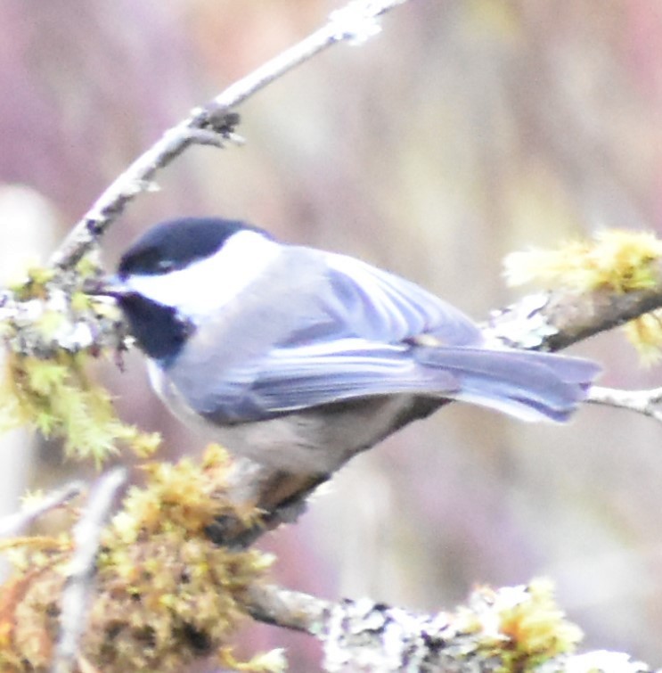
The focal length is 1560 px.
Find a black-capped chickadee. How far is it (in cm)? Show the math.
Position in the image: (312, 347)
Edges: (102, 293), (576, 407)
Size in pixels = √((576 - 102)² + (407 - 293)²) = 488 px
True size ≈ 10.8 cm
Distance from the camera = focal length × true size / size in pixels = 1560 × 10.8 / 488 = 34.5 cm
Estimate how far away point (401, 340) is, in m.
0.341
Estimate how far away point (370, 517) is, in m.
0.462
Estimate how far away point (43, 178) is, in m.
0.446
